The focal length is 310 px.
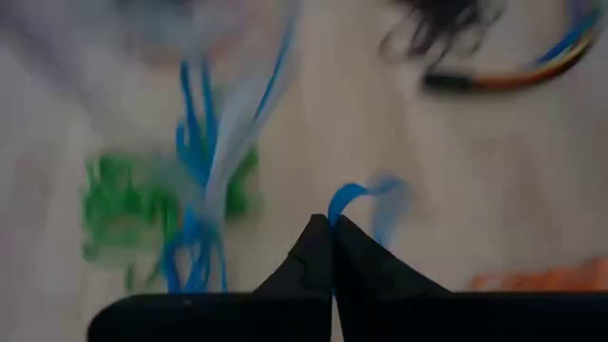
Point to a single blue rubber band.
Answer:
[351, 199]

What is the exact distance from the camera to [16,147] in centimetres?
27.5

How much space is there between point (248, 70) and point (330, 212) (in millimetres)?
159

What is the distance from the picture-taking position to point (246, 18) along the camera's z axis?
1.054ft

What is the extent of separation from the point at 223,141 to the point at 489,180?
0.709 feet

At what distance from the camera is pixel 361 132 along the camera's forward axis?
259 millimetres

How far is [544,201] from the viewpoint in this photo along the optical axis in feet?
0.741

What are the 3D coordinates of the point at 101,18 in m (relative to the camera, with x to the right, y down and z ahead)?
(-0.226, -0.171, 0.336)

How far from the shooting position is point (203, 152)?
258 millimetres

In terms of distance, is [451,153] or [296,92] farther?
[296,92]

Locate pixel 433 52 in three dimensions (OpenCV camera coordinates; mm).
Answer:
(119, -113, 286)

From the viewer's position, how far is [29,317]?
0.708 ft

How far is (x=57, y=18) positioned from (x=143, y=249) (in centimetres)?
30.0

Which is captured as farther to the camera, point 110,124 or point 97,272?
point 110,124

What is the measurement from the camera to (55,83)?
0.993 ft

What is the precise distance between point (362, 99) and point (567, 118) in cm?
16.9

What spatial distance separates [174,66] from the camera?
0.301m
